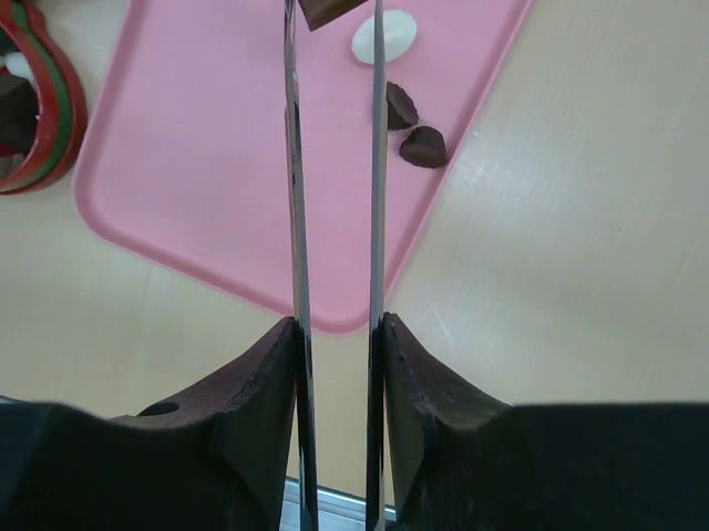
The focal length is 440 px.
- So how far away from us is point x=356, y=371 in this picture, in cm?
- Approximately 32.4 centimeters.
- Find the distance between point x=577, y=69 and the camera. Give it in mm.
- Approximately 281 millimeters.
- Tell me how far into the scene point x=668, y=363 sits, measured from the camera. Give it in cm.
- Approximately 32.4 centimeters.
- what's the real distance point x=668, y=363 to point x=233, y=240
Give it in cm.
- Approximately 33.1 centimeters.
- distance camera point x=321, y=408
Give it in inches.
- Approximately 13.0 inches.
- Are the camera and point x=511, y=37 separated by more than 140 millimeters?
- Yes.
